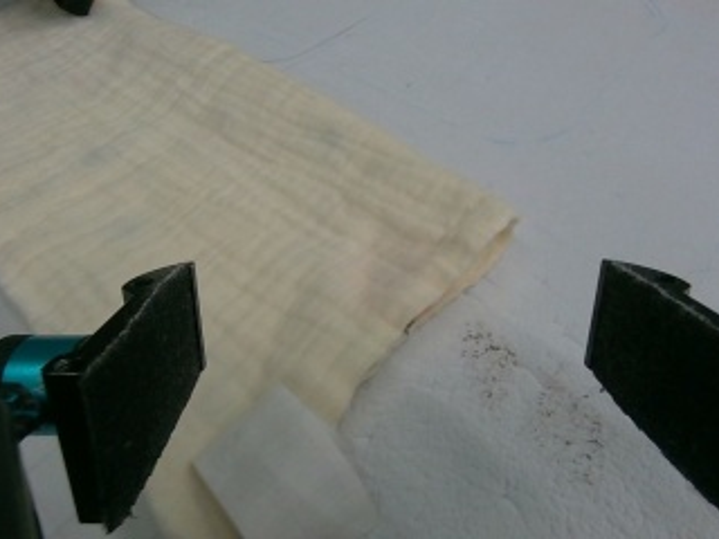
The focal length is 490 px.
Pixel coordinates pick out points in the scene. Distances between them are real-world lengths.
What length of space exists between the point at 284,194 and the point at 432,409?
0.329 ft

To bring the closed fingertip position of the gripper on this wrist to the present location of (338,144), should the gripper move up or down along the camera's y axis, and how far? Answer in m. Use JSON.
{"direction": "up", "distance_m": 0.055}

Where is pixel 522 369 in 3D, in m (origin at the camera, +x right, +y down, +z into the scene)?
(0.050, 0.030, 0.151)

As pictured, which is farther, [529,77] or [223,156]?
[529,77]

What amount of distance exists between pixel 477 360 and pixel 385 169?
7.6 cm

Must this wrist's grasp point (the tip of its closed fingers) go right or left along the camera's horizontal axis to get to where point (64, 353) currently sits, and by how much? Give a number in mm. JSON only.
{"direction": "left", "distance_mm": 45}

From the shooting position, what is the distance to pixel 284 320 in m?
0.160

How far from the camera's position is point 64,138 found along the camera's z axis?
0.706 feet

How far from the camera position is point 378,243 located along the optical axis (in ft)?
0.574

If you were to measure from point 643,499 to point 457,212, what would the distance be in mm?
97

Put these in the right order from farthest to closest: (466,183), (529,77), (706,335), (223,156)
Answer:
(529,77), (223,156), (466,183), (706,335)

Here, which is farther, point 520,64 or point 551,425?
point 520,64

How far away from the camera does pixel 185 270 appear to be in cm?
9.5

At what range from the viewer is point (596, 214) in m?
0.189

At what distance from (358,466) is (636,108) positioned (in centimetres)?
20.6

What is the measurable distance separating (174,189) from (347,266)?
0.265 feet

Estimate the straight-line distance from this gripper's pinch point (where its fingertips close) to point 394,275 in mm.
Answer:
53

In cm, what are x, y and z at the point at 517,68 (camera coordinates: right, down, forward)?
(8.0, -10.2, 24.9)

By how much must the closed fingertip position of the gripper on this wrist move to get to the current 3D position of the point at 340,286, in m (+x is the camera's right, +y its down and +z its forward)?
(-0.012, -0.001, 0.055)

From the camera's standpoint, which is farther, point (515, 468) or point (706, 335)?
point (515, 468)

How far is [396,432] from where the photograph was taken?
13.9cm

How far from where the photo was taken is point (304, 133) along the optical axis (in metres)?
0.196

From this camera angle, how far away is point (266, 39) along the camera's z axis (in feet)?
0.873

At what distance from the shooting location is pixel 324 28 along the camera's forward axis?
274 mm

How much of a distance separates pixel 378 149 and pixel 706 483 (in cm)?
14.2

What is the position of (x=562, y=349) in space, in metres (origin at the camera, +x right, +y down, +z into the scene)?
(0.064, 0.025, 0.155)

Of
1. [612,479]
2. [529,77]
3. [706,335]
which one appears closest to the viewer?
[706,335]
